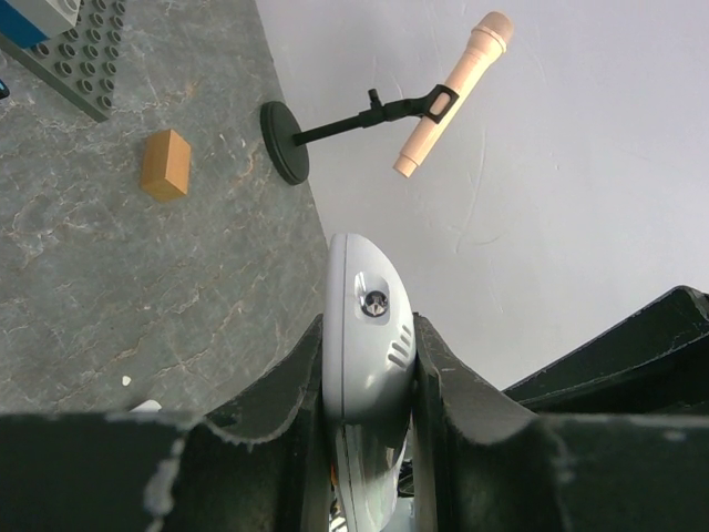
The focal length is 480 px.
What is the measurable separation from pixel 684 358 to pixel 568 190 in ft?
1.98

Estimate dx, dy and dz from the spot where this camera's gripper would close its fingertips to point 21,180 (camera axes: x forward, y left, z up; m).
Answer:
(0.128, 0.193, 0.068)

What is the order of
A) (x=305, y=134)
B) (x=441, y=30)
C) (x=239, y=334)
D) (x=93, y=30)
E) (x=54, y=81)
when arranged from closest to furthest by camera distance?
1. (x=54, y=81)
2. (x=93, y=30)
3. (x=239, y=334)
4. (x=305, y=134)
5. (x=441, y=30)

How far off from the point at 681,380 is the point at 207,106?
474 millimetres

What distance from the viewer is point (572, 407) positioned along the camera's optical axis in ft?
0.56

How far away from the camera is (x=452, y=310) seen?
0.78 m

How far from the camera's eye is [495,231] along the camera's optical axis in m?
0.74

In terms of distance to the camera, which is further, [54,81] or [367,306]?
[54,81]

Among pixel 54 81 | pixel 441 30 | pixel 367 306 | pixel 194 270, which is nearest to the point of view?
pixel 367 306

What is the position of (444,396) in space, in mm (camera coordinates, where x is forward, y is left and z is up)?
(83, -16, -23)

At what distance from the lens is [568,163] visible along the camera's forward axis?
0.70m

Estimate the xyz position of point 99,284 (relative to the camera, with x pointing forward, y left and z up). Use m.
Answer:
(0.310, 0.162, -0.012)

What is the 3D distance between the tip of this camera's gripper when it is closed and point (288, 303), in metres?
0.43

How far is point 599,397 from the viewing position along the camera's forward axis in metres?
0.17

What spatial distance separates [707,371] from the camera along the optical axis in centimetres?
15.7

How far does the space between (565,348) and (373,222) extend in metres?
0.37

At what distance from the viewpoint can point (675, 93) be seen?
0.65m

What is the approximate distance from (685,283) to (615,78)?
12.73 inches

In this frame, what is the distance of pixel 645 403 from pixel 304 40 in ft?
2.42

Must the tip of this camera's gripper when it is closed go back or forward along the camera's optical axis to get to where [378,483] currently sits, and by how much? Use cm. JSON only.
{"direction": "back", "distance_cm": 3.5}

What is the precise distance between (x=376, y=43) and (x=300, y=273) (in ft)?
1.25

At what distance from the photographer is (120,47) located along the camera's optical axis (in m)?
0.39

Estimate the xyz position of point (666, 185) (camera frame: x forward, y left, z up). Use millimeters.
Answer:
(672, -458, 118)

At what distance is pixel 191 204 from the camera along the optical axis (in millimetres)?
429

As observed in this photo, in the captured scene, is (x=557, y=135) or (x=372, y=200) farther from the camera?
(x=372, y=200)

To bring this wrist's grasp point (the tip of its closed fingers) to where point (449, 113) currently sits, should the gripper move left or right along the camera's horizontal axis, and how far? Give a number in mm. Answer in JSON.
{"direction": "right", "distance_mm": 115}
